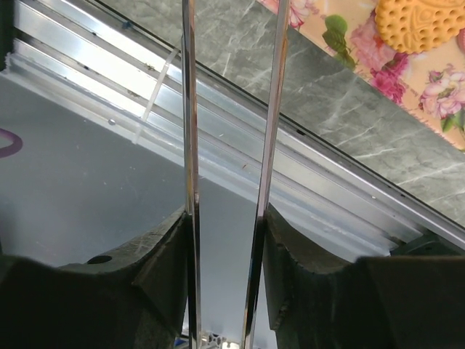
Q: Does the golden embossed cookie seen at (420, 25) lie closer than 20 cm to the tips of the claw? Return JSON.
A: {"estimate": true}
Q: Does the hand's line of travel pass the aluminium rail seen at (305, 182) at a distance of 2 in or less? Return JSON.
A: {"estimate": false}
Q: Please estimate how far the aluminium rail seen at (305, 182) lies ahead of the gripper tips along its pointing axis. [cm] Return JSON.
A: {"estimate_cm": 8.5}
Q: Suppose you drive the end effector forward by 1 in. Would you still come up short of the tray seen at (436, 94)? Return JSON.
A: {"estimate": true}
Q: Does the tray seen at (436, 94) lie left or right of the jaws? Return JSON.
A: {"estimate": "right"}
